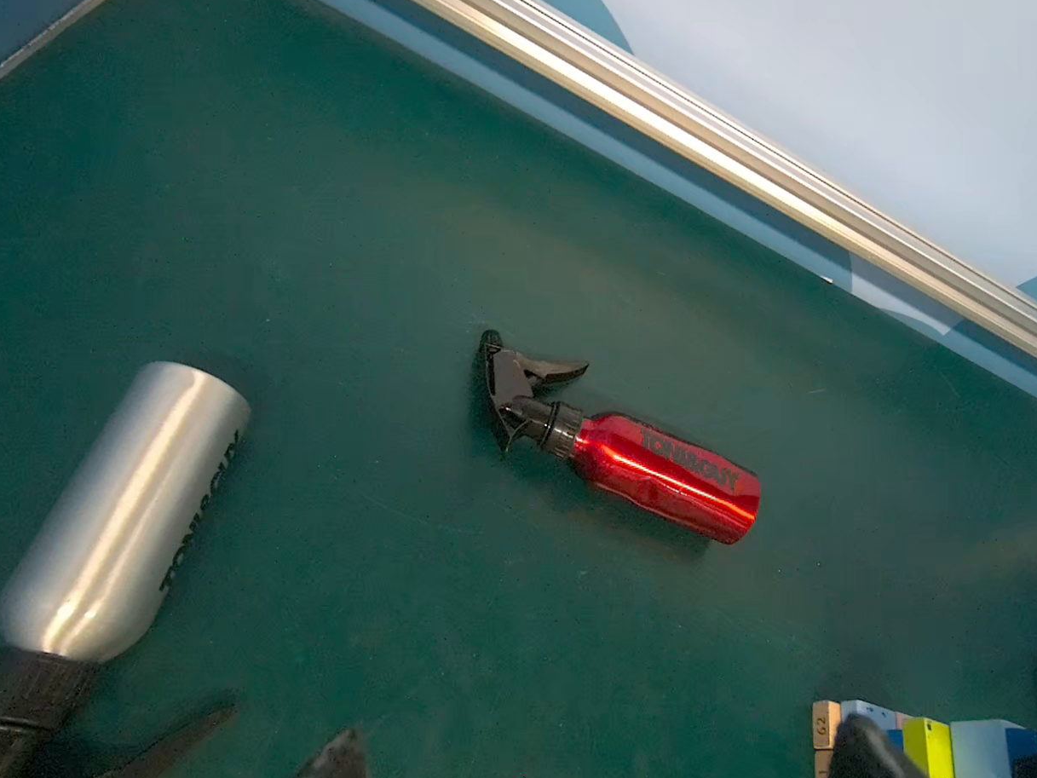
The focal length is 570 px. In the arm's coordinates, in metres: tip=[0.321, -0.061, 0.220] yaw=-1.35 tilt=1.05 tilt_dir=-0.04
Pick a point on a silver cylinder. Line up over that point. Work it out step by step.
Silver cylinder: pixel (83, 595)
Spot straight below the gripper: (402, 771)
Offset right in the image ≈ -0.125 m
Offset up in the image ≈ 0.051 m
Image right, in the arm's axes = (cos(yaw), sin(yaw)) = (cos(-1.35), sin(-1.35)) = (0.219, -0.976)
Image up, in the arm's axes = (-sin(yaw), cos(yaw)) = (0.976, 0.219)
Move = offset right · image right + offset up · image up = -0.125 · (0.219, -0.976) + 0.051 · (0.976, 0.219) = (0.022, 0.133) m
Goal = tip + move = (0.321, -0.061) + (0.022, 0.133) = (0.343, 0.072) m
Length of the move = √(0.022² + 0.133²) = 0.135 m
Already lined up (within 0.02 m)? 0.135 ≥ 0.02, so no
